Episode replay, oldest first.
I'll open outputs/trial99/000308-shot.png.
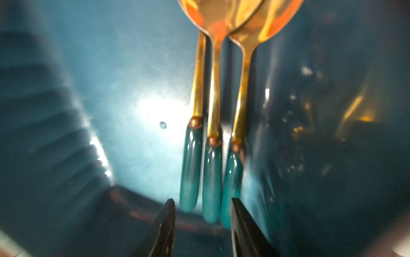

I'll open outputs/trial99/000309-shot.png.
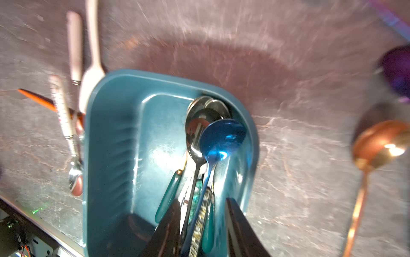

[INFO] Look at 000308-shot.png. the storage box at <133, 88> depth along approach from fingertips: 33 millimeters.
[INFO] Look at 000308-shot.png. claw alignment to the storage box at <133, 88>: Left 47 millimeters / up 65 millimeters.
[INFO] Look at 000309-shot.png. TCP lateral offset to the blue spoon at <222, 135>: Right 16 millimeters.
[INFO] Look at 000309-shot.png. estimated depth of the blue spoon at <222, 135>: 120 millimeters.
